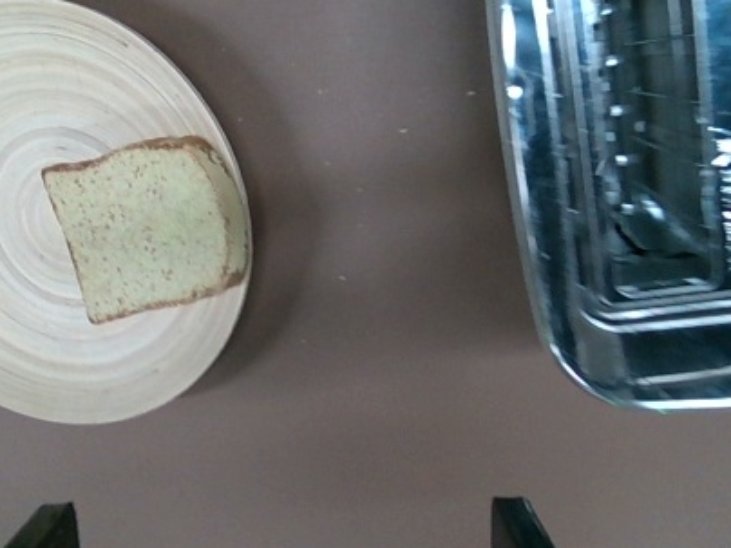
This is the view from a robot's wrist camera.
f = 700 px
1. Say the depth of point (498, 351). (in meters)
Approx. 0.487 meters.
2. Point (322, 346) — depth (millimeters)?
Approx. 508 millimeters.
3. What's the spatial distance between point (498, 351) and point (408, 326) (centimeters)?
Approx. 6.4 centimeters.
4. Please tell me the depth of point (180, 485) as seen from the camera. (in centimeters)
Approx. 56.3 centimeters.
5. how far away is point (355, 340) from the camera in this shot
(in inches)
Approx. 19.8 inches.
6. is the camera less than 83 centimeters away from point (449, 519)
Yes.
